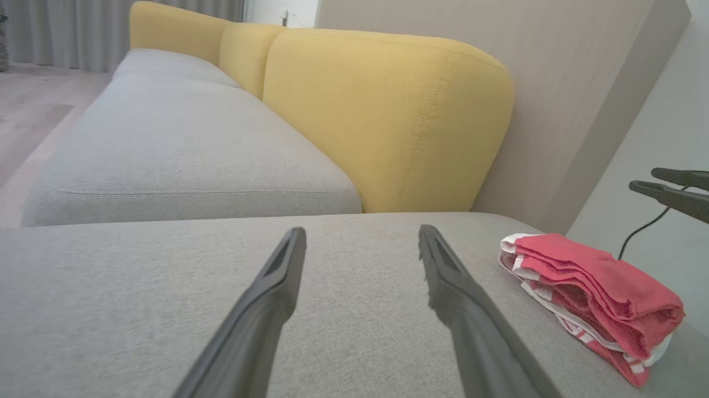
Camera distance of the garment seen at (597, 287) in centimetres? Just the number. 26.4
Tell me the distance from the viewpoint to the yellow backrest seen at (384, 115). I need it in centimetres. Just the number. 65.5
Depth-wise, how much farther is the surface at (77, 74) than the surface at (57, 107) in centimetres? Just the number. 79.5
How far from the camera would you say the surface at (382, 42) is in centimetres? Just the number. 71.3
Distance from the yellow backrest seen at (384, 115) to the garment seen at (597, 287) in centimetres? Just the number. 50.5
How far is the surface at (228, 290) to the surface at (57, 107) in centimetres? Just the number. 216.4
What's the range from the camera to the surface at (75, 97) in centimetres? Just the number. 181.0
